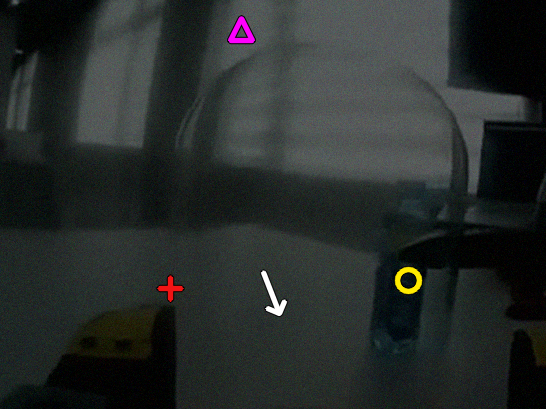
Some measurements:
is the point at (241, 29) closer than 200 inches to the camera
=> yes
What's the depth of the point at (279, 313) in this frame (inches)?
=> 22.6 inches
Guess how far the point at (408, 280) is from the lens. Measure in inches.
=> 16.4 inches
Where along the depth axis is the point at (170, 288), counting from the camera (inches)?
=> 25.1 inches
